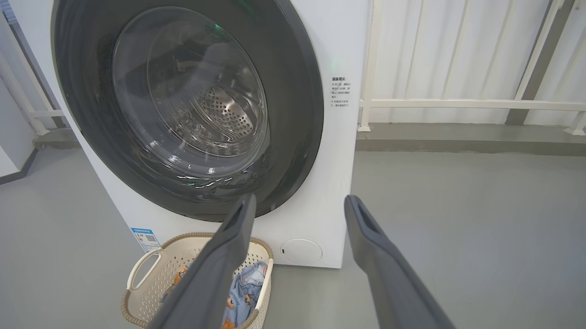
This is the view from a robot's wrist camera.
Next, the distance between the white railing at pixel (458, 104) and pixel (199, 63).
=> about 1.213 m
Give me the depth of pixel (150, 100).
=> about 0.439 m
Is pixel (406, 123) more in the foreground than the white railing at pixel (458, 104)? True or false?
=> false
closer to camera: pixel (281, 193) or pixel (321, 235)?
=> pixel (281, 193)
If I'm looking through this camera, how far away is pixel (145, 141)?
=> about 0.455 m
